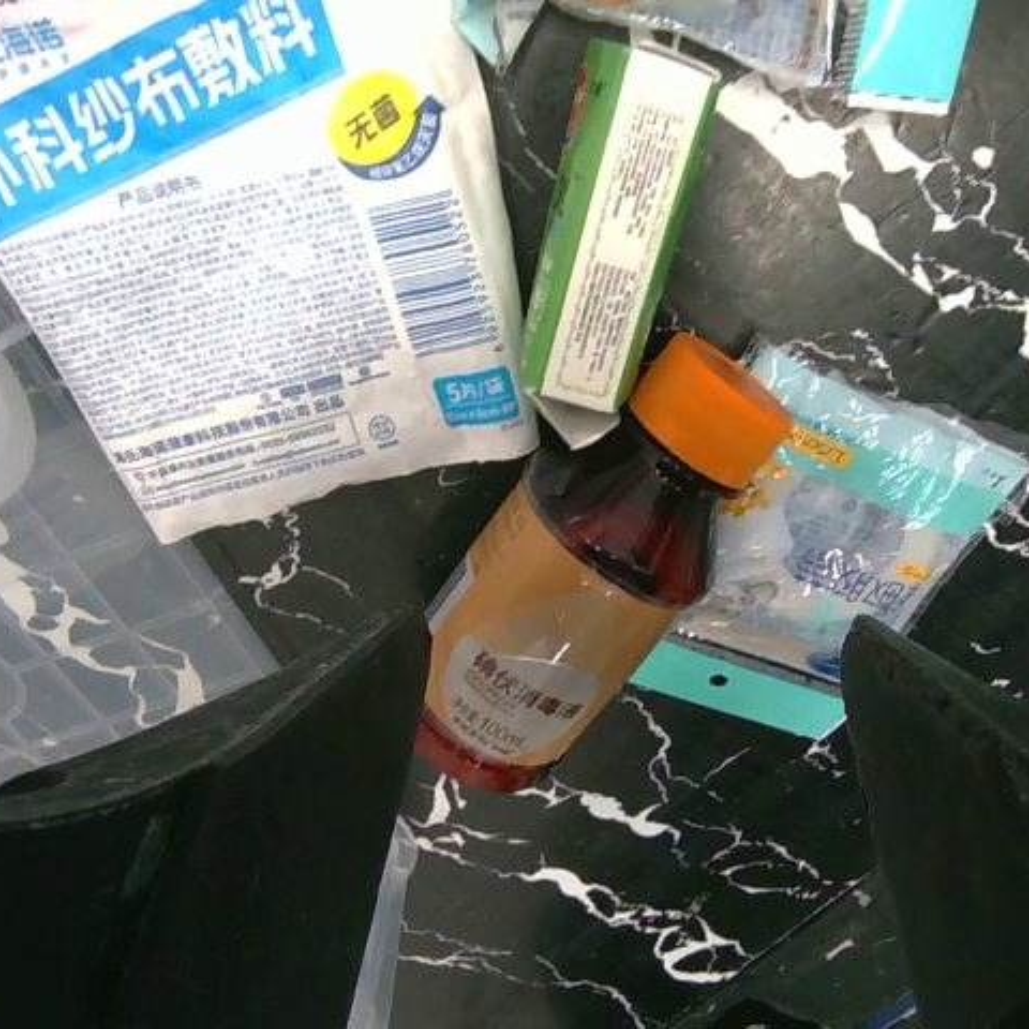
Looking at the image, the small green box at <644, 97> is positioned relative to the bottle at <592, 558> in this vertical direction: up.
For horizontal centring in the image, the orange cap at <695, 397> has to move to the left.
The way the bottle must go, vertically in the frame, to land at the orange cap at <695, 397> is up.
